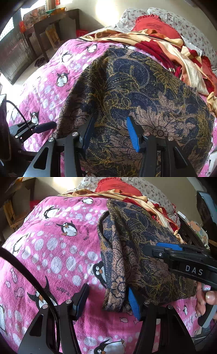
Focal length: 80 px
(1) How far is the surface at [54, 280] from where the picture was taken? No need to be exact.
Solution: 10 cm
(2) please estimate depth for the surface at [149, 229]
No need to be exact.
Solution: 20 cm
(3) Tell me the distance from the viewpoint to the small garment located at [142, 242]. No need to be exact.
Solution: 18 cm
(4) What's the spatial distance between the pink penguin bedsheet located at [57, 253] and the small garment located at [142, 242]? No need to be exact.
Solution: 18 cm
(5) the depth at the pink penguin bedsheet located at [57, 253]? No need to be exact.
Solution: 11 cm
